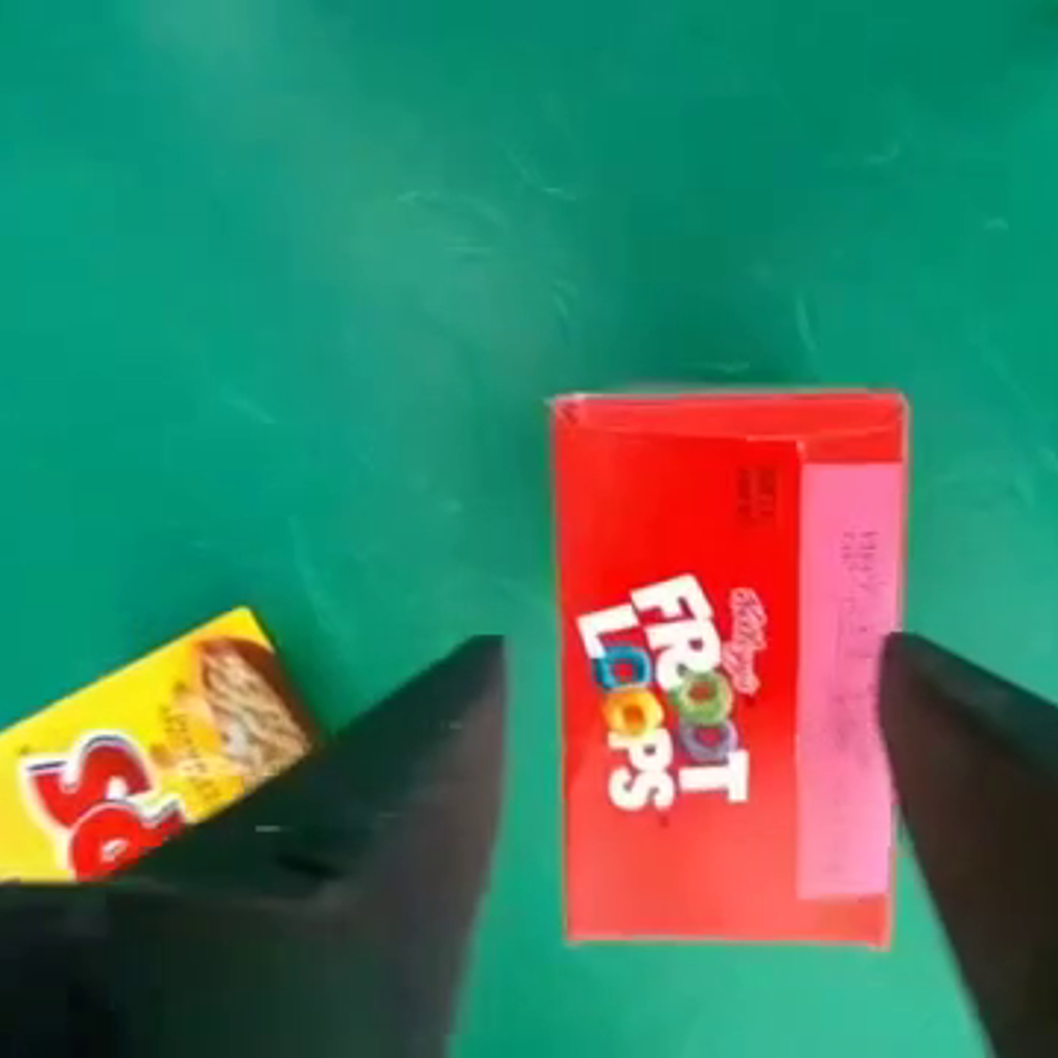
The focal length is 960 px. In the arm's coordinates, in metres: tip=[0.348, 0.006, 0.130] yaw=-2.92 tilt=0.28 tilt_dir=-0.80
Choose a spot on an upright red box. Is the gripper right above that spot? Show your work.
Upright red box: at (727, 662)
Spot straight below the gripper: (721, 668)
Gap right in the image ≈ 0.000 m
Gap up in the image ≈ 0.001 m
Image right, in the arm's axes = (cos(yaw), sin(yaw)) = (cos(-2.92), sin(-2.92)) = (-0.976, -0.220)
Image up, in the arm's axes = (-sin(yaw), cos(yaw)) = (0.220, -0.976)
Move = gap right · image right + gap up · image up = 0.000 · (-0.976, -0.220) + 0.001 · (0.220, -0.976) = (0.000, -0.001) m
Goal = tip + move = (0.348, 0.006) + (0.000, -0.001) = (0.348, 0.005) m
Distance to move = √(0.000² + (-0.001)²) = 0.001 m
Lined up (within 0.02 m)? 0.001 < 0.02, so yes
